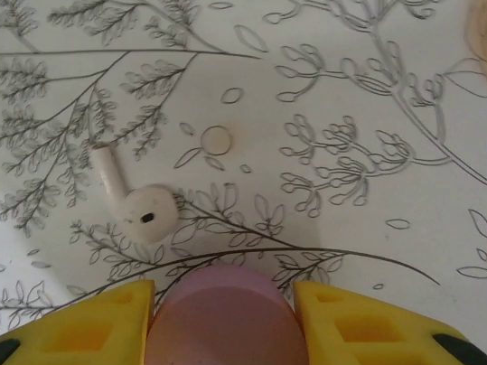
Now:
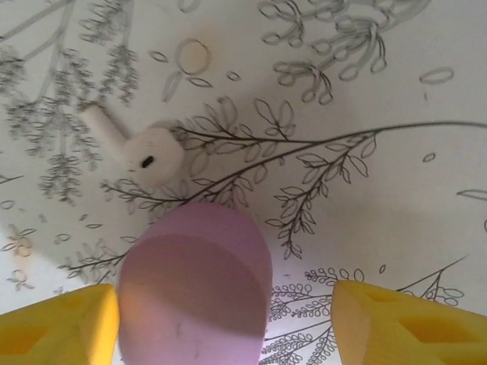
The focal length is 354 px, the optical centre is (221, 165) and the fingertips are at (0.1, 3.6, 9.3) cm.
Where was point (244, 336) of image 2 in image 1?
out of view
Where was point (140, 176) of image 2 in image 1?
[136, 229]
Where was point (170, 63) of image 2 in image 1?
[194, 138]
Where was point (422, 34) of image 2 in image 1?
[395, 189]
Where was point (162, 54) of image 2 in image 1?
[190, 128]
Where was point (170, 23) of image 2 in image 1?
[208, 107]
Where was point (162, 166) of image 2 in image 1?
[157, 226]
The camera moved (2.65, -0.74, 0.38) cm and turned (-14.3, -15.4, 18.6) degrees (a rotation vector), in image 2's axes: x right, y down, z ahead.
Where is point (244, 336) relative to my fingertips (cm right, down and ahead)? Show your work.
Match in image 1: out of view, so can't triangulate
Estimated depth ≈ 8.5 cm
Right of the camera = (x - centre x) · depth / focal length = (244 - 221) · 8.5 / 354 = 0.6 cm
Down from the camera = (y - centre y) · depth / focal length = (336 - 165) · 8.5 / 354 = 4.1 cm
From the fingertips = (right, down, depth) - fingertips = (0.6, 4.1, 8.5) - (0.1, 3.6, 9.3) = (0.5, 0.5, -0.8) cm
Between the fingers? yes
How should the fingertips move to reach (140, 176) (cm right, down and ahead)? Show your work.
Match in image 1: (136, 229)
Lens distortion: small
Corrected for the turn = (136, 229) rotated by (14.3, 15.4, -18.6) degrees = (242, 148)
Disparity in x = 242 - 140 = 102 px
Pixels from centre = 242 - 221 = 21 px
Depth = (focal length · move right - pixels from centre · move ahead) / disparity = (354 · 2.65 - 21 · 0.38) / 102 = (938.1 - 7.98) / 102 = 930.12 / 102 = 9.1 cm
Right of the camera = (x - centre x) · depth / focal length = (140 - 221) · 9.1 / 354 = -2.1 cm
Down from the camera = (y - centre y) · depth / focal length = (176 - 165) · 9.1 / 354 = 0.3 cm
From the fingertips = (right, down, depth) - fingertips = (-2.1, 0.3, 9.1) - (0.1, 3.6, 9.3) = (-2.2, -3.3, -0.2) cm
Between the fingers? no
